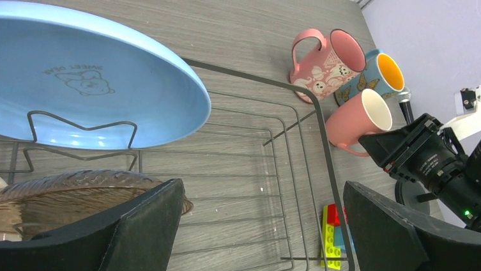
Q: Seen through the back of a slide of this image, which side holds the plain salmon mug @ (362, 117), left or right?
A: Left
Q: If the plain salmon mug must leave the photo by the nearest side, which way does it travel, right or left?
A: Right
